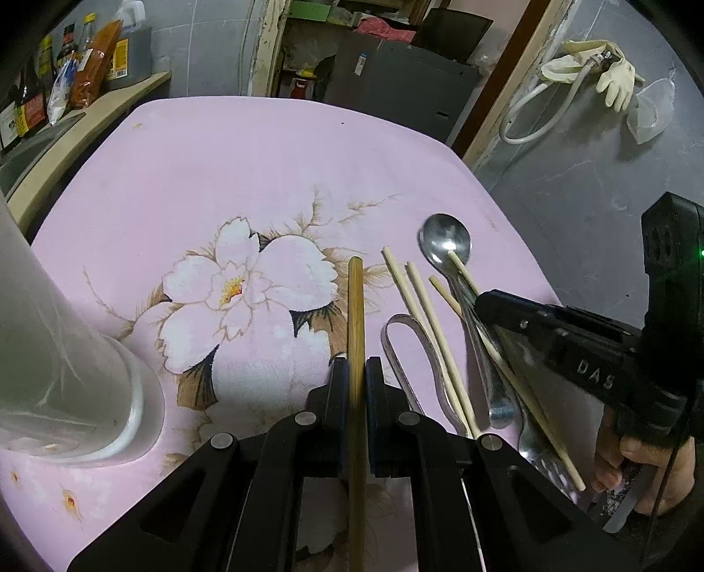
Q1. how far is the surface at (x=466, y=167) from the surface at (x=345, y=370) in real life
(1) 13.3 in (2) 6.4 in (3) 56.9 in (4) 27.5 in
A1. (1)

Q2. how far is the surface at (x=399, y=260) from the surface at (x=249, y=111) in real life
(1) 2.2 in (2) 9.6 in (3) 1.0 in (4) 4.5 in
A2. (2)

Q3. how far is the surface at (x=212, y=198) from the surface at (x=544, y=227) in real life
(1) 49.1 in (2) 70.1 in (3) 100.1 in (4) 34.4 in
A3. (4)

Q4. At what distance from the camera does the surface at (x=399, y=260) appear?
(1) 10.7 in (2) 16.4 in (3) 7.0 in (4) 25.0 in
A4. (3)

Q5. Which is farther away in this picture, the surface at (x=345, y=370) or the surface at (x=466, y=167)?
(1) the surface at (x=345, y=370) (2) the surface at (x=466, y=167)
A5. (2)

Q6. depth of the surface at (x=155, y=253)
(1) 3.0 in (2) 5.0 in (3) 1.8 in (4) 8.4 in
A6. (2)

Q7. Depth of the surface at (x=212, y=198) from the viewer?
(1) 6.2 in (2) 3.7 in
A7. (1)

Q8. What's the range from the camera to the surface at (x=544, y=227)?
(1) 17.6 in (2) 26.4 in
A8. (2)

